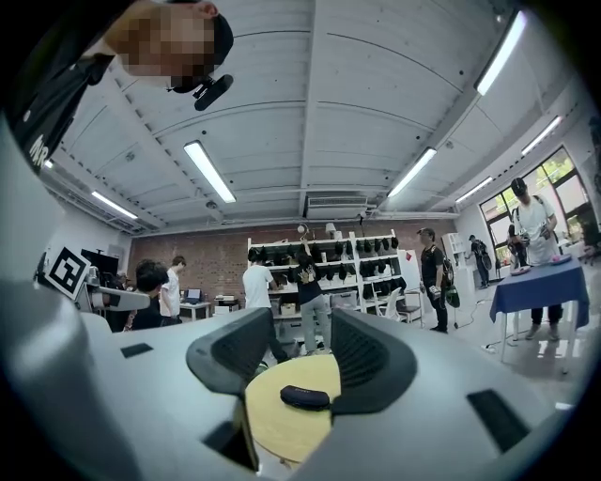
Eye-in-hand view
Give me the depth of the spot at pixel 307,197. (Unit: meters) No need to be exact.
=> ~2.95 meters
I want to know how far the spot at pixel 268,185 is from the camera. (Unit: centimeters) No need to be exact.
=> ~271 centimeters
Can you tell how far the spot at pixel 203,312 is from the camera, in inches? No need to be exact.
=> ~110 inches
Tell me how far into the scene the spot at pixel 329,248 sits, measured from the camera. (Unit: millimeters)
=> ~3022 millimeters
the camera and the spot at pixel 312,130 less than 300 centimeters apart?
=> yes
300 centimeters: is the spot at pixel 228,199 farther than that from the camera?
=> no
